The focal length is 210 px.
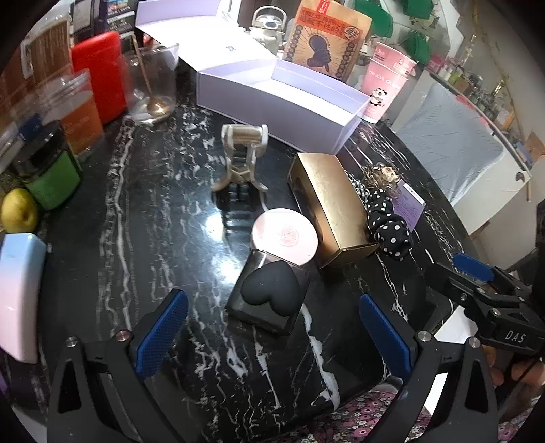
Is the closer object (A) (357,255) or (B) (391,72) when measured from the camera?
(A) (357,255)

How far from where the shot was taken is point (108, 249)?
13.6cm

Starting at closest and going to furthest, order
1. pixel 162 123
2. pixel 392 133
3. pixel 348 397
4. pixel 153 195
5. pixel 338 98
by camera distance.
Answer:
pixel 348 397
pixel 153 195
pixel 162 123
pixel 338 98
pixel 392 133

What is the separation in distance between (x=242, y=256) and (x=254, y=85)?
35.6 cm

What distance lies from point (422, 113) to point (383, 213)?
0.911m

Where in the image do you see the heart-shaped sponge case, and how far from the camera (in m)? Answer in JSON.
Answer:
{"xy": [269, 293], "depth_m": 0.114}

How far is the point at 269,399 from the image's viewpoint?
10.7cm

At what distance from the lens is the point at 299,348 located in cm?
13.0

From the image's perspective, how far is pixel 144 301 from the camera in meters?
0.124

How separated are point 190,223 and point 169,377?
0.398 feet

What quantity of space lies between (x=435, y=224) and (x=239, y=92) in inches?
12.95

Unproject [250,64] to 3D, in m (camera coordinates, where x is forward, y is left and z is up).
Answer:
(0.295, 0.040, 0.304)

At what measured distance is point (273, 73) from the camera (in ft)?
1.203

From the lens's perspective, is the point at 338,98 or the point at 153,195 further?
the point at 338,98

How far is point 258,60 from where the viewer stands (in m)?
0.302

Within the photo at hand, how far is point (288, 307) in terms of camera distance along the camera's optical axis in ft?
0.368

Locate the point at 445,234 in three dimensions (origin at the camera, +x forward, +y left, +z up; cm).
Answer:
(23.4, -26.2, -0.6)

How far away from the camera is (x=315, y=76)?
0.334 meters
